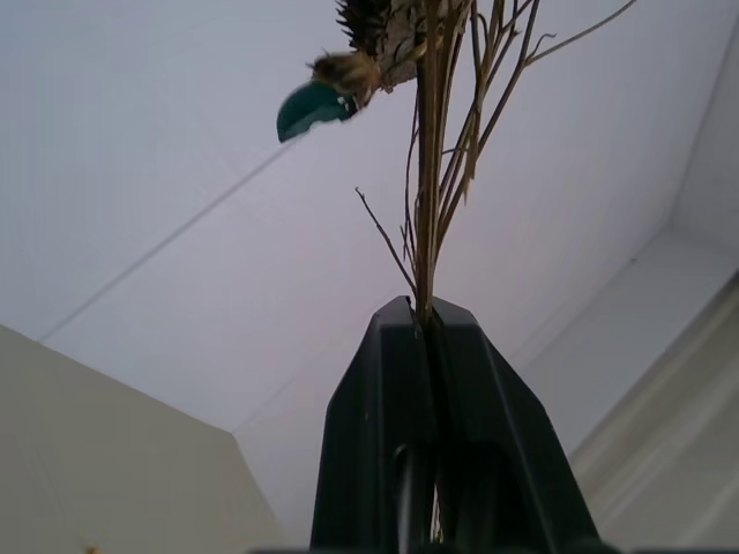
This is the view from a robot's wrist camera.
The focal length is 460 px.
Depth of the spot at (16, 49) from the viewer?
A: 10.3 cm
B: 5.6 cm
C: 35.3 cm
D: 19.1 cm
C

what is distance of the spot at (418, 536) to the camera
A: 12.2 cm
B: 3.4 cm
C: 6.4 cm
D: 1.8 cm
C

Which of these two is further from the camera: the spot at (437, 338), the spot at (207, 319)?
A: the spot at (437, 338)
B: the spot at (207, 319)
B

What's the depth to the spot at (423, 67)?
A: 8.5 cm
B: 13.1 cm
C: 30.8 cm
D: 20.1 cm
A

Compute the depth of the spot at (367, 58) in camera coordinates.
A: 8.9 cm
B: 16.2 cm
A

